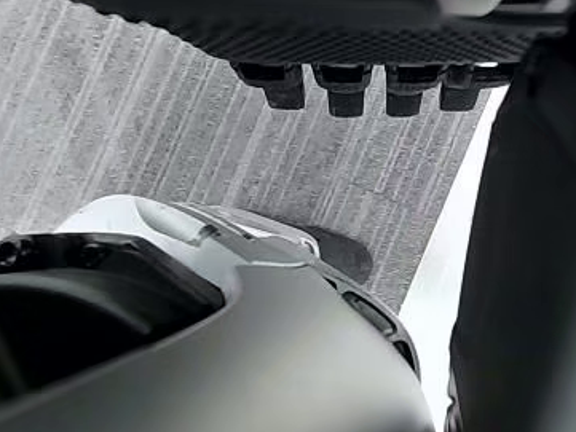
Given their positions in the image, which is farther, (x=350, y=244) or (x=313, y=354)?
(x=350, y=244)

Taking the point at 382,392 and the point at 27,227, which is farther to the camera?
the point at 27,227

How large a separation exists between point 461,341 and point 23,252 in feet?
0.40

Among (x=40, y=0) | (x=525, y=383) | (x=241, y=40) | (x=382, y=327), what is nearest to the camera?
(x=525, y=383)

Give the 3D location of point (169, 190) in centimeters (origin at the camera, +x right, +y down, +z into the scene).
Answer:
(-14.8, -3.4, 64.0)

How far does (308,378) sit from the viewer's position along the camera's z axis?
0.08 m

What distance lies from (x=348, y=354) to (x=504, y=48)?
0.06 m

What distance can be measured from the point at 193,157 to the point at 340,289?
49.0 centimetres

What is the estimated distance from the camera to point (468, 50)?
6.9 centimetres

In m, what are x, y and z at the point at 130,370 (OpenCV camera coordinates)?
(-0.020, 0.020, 0.067)

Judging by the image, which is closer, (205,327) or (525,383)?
(525,383)

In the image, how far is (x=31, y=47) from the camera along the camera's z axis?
0.62 meters

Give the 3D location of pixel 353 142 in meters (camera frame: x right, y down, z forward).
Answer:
(0.090, -0.102, 0.645)

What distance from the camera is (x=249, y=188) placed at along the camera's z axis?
64.5 centimetres

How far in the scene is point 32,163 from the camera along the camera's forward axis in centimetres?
63.1

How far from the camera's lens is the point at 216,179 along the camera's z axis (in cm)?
64.2

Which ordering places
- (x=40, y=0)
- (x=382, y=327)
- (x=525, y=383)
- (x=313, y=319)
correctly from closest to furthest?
1. (x=525, y=383)
2. (x=313, y=319)
3. (x=382, y=327)
4. (x=40, y=0)

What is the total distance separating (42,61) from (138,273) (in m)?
0.60

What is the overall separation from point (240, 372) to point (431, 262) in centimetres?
59.6

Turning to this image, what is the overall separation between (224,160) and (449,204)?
31.7 centimetres

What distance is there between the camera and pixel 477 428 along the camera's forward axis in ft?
0.22

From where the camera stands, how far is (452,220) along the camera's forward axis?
2.042 ft

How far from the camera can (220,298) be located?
115mm
